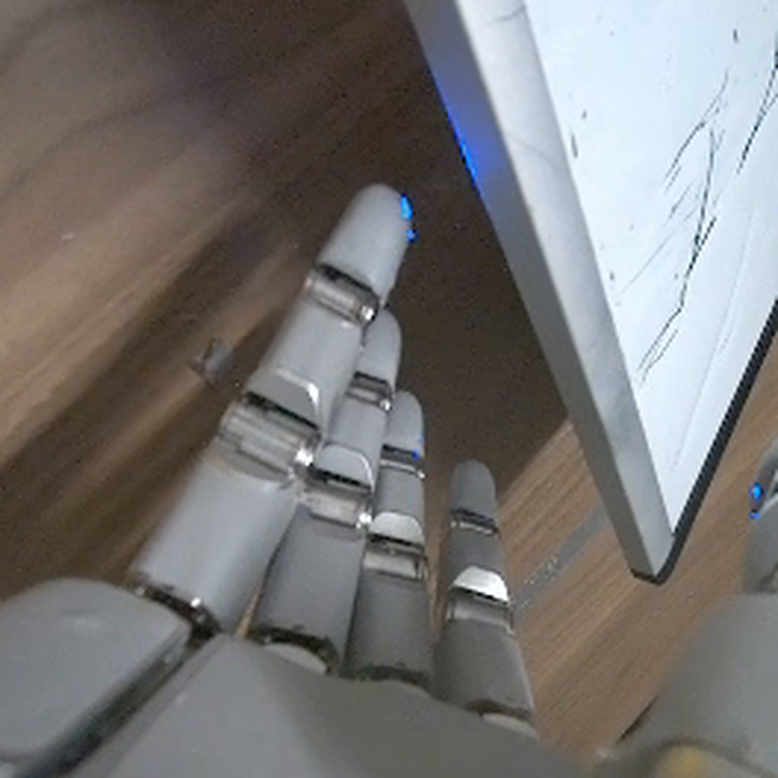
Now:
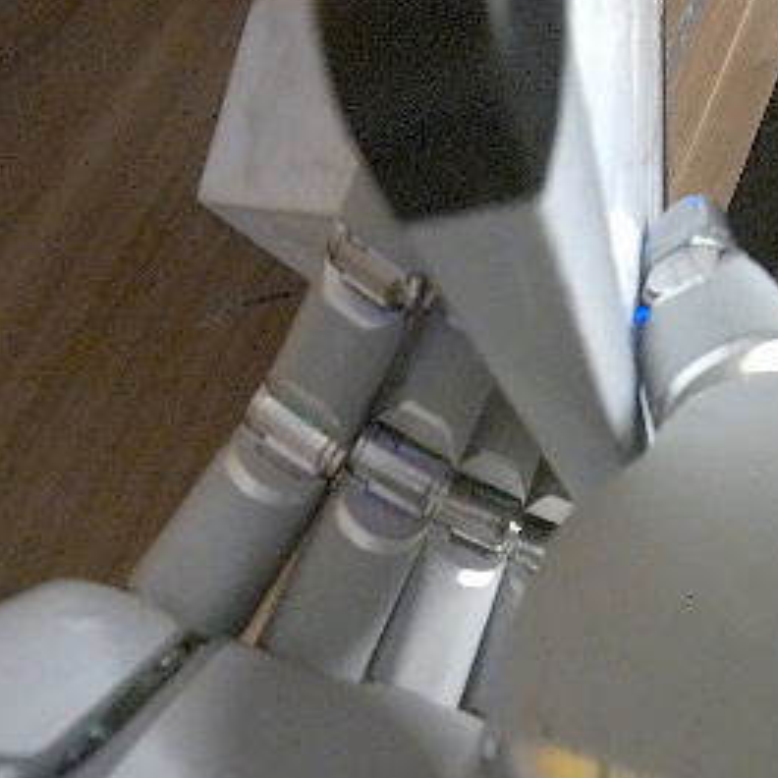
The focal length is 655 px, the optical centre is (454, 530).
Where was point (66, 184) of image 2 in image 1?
[379, 10]
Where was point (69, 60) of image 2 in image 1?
out of view
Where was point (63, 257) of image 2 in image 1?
[357, 69]
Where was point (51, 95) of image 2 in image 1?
out of view
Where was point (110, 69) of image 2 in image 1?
out of view
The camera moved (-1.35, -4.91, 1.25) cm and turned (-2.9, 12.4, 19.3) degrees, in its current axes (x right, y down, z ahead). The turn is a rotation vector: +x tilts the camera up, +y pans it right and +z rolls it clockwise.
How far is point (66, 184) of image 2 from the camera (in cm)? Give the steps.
Match in image 1: (379, 10)
Lens distortion: small, but non-square pixels can throw off triangulation
Depth by eye ≈ 15.3 cm
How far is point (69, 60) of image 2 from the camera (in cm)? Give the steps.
Match in image 1: out of view, so can't triangulate
Depth by eye ≈ 14.7 cm
